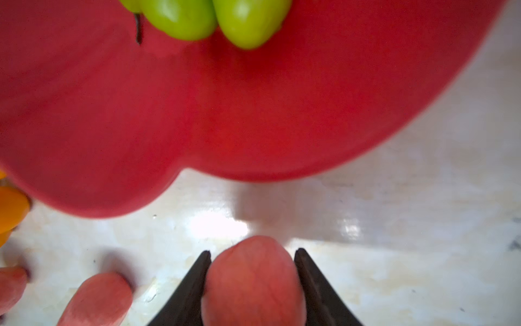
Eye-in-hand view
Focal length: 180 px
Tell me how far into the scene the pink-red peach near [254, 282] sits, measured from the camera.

2.7 in

